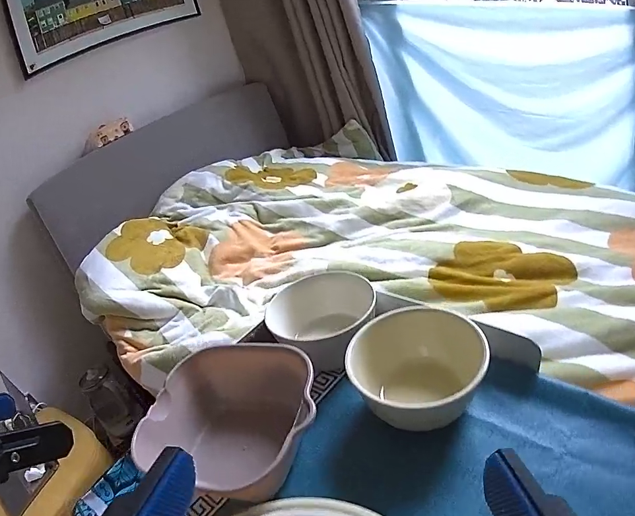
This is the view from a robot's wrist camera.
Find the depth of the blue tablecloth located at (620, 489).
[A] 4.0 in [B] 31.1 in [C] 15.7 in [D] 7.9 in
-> [D]
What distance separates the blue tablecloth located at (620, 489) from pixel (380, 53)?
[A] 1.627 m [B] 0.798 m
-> [A]
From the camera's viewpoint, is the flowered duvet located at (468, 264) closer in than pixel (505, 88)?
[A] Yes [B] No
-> [A]
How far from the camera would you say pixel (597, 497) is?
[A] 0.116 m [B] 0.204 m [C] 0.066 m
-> [B]
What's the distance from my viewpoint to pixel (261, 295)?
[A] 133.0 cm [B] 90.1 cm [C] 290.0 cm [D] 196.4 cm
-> [B]
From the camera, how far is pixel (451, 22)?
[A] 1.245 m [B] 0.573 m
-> [A]
